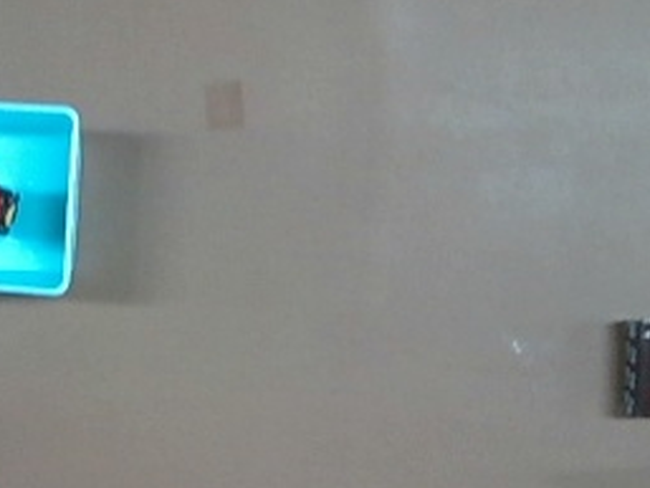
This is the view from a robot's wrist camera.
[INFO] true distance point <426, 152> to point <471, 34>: 8 cm
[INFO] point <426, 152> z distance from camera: 65 cm
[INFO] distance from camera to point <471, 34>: 65 cm
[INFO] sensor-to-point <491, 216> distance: 65 cm
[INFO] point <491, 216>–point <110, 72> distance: 26 cm
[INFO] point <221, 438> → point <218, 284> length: 10 cm
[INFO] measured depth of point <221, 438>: 63 cm
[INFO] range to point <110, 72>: 62 cm
